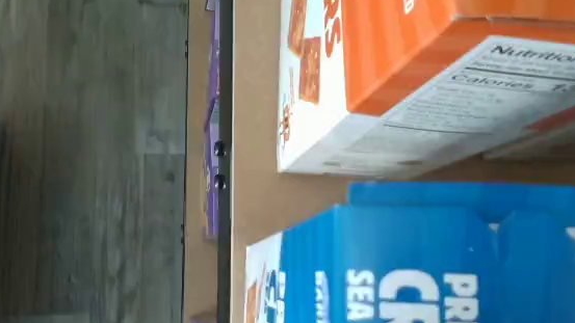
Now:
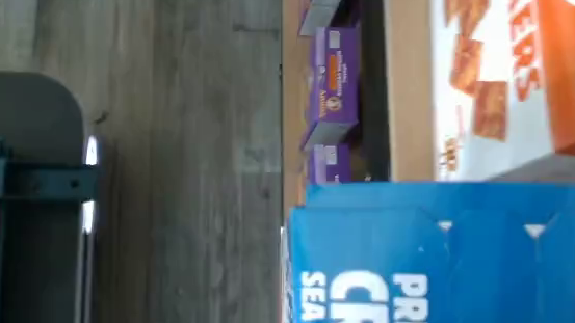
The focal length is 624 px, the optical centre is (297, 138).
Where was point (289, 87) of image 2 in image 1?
[194, 65]
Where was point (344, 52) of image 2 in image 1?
hidden
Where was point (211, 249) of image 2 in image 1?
[109, 234]
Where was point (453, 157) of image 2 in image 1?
[287, 125]
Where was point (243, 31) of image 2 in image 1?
[148, 5]
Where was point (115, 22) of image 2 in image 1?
out of view
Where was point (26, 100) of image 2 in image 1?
out of view
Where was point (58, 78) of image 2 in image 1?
out of view
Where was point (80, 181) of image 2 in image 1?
out of view
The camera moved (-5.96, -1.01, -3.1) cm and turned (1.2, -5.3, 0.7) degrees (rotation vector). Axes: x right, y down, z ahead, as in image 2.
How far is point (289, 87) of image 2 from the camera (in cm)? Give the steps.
Same point in image 1: (194, 65)
Lens distortion: small
Without the rotation = (194, 65) rotated by (-1.2, 5.3, -0.7) degrees = (252, 80)
Parallax in x = 252 − 289 = -37 px
Pixels from centre = 252 − 297 = -45 px
Depth = (focal length × move right − pixels from centre × move ahead) ÷ parallax = (624 × (-5.96) − (-45) × (-3.1)) ÷ (-37) = (-3719.04 − 139.5) ÷ (-37) = -3858.54 ÷ (-37) = 104.3 cm
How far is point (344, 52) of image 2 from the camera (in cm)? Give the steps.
Same point in image 1: hidden, so can't triangulate
Depth by eye ≈ 86.2 cm
